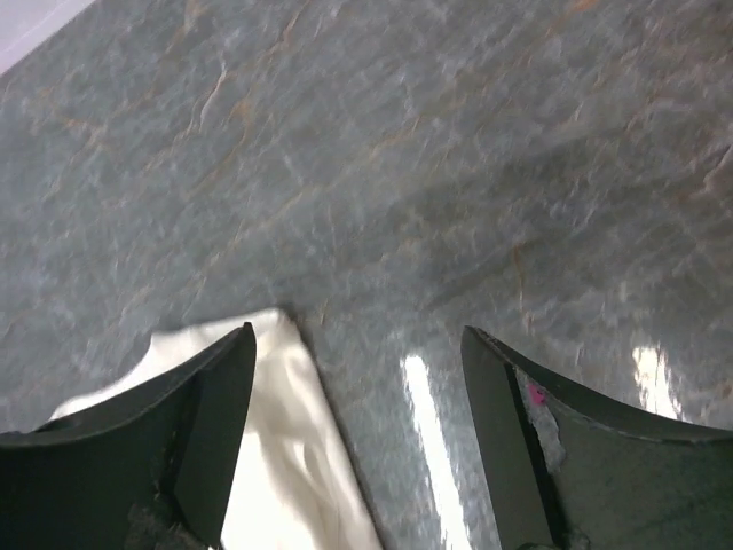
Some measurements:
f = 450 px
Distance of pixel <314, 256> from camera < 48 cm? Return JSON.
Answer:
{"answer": true}
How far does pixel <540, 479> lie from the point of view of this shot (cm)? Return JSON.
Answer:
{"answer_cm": 9}
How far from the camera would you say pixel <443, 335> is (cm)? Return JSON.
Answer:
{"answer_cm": 22}
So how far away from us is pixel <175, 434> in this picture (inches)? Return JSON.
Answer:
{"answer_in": 3}
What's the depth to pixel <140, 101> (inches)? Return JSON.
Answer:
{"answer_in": 12}
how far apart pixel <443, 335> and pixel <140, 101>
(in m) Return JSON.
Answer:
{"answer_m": 0.27}
